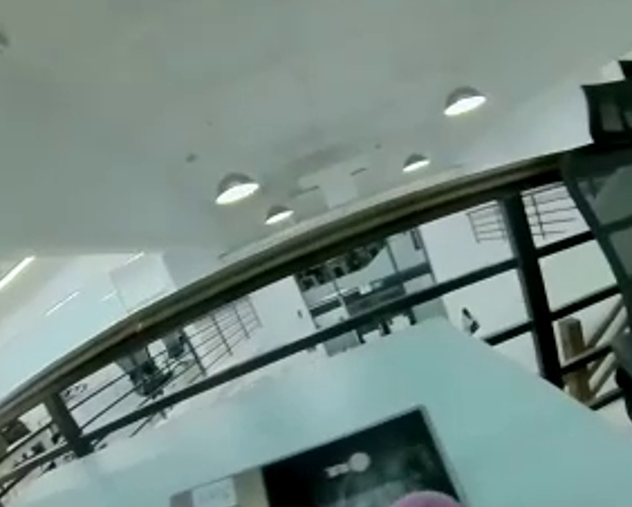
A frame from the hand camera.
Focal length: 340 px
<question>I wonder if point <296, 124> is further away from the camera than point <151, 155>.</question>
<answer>yes</answer>
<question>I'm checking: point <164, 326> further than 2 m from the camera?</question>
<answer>no</answer>
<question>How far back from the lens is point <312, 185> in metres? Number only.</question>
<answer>6.13</answer>
